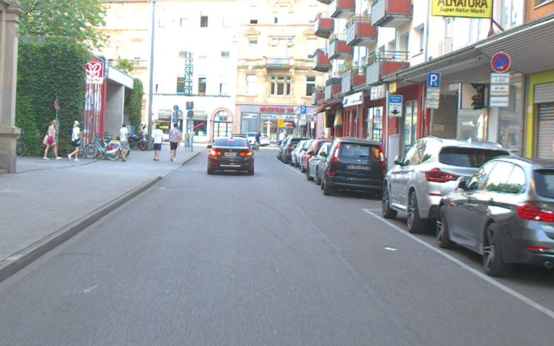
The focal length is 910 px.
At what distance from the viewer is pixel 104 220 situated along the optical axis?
1632 cm

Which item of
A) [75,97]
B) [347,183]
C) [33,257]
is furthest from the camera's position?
[75,97]

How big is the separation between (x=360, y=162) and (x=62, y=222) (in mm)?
11852

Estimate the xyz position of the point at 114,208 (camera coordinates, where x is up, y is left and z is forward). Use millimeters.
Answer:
(-674, 3279, 18289)

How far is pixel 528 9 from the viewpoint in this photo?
2520 cm

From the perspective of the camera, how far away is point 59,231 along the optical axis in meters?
13.1

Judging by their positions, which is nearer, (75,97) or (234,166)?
(234,166)

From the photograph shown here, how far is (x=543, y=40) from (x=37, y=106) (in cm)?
2838

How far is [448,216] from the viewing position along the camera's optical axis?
13.7 m

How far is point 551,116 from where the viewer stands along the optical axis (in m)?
24.7

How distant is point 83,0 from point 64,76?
20870 millimetres

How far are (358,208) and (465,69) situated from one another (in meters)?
12.6

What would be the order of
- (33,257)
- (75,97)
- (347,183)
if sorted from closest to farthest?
(33,257)
(347,183)
(75,97)

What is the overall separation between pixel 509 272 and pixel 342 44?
50662mm

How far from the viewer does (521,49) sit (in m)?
22.2

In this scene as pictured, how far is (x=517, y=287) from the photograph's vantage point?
404 inches

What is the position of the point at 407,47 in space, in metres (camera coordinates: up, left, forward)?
(5.85, -6.36, 44.22)

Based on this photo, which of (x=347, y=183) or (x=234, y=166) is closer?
(x=347, y=183)

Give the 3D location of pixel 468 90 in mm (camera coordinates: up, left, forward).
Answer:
(2550, -6142, 29182)

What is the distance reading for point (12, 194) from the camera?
18.8 m

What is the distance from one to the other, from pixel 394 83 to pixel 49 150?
16577 mm

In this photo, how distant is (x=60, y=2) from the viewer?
2192 inches
